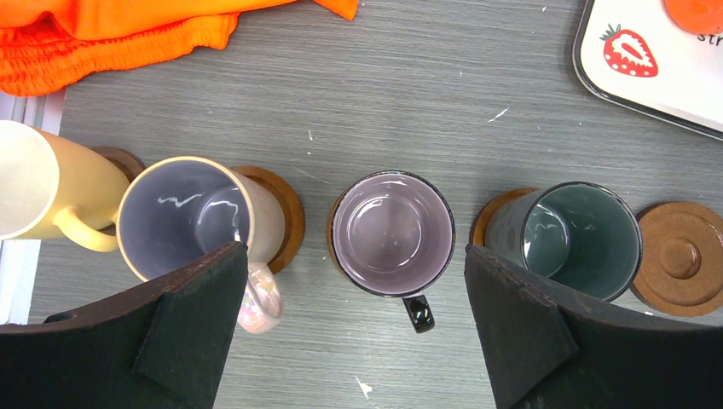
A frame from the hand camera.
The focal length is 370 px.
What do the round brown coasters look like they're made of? Wood
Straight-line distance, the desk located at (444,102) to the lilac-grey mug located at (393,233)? 14 centimetres
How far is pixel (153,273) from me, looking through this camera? 24 centimetres
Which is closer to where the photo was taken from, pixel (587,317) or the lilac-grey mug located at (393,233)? Pixel (587,317)
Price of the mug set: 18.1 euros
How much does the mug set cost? The mug set costs 18.1 euros.
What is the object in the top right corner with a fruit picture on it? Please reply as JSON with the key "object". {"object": "tray"}
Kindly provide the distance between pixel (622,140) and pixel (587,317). 37 centimetres
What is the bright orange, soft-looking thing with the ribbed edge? A piece of fabric or clothing
